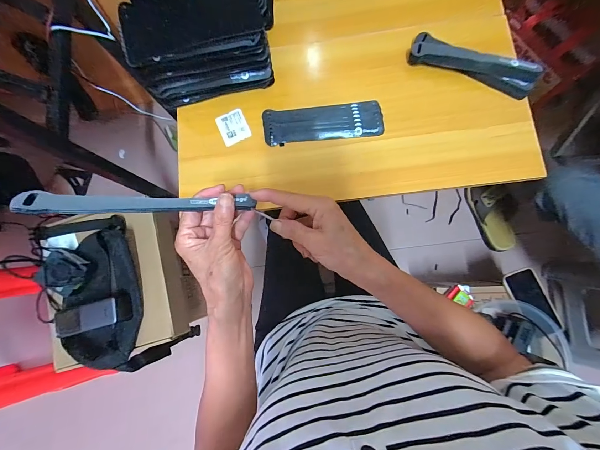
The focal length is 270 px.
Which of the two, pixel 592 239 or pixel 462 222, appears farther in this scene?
pixel 462 222

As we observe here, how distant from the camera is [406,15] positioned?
532 millimetres

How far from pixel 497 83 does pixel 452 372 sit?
1.518 feet

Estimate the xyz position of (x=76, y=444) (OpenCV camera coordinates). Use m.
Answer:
(-1.313, 1.290, 1.588)

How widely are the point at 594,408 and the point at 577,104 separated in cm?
87.6

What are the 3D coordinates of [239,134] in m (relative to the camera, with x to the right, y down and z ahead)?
(-0.107, -0.159, 0.476)

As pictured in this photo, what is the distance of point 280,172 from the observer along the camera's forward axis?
46.0cm

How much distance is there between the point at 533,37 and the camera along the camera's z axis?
28.08 inches

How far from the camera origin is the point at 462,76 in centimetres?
45.1

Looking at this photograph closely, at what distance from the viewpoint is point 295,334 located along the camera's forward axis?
0.42 m

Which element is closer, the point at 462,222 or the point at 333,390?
the point at 333,390

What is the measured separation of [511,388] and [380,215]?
0.71m

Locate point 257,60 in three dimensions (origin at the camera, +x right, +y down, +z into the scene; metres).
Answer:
(-0.067, -0.263, 0.432)

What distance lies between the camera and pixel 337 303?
46.9cm

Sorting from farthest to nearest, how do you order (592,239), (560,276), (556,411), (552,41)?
(560,276), (552,41), (592,239), (556,411)

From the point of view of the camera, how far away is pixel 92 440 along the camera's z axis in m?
1.66

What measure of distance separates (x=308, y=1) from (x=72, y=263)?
739mm

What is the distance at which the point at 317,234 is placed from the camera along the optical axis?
266 millimetres

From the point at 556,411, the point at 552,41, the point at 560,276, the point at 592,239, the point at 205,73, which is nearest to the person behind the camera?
the point at 556,411

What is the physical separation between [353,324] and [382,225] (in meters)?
0.59

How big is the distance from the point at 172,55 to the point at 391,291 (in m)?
0.45

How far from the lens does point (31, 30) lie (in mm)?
521

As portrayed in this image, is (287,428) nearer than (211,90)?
Yes
